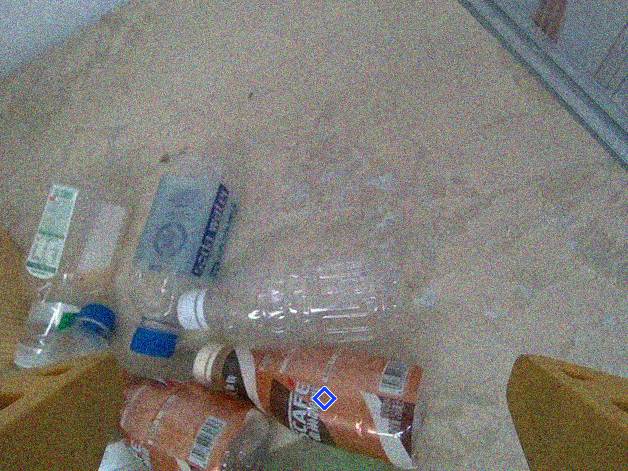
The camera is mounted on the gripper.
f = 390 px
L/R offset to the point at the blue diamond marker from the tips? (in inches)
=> Right by 0.2 in
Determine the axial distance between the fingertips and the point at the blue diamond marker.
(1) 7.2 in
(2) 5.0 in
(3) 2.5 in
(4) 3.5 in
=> 4
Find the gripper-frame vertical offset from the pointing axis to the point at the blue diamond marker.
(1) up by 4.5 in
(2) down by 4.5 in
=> 2
